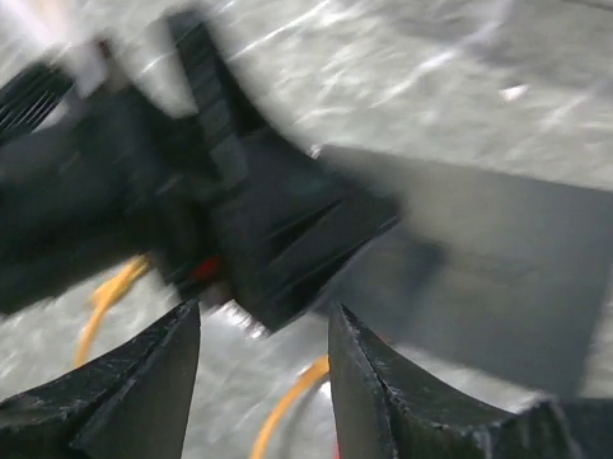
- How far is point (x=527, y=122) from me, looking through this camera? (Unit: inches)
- Approximately 11.1 in.
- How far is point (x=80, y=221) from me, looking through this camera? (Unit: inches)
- Approximately 6.1 in.
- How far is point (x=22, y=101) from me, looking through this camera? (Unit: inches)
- Approximately 6.4 in.
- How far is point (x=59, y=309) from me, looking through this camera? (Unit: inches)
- Approximately 15.8 in.
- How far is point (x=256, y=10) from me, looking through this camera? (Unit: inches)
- Approximately 14.6 in.
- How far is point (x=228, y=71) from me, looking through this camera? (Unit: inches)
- Approximately 5.5 in.
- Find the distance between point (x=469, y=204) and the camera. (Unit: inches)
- Approximately 10.8 in.
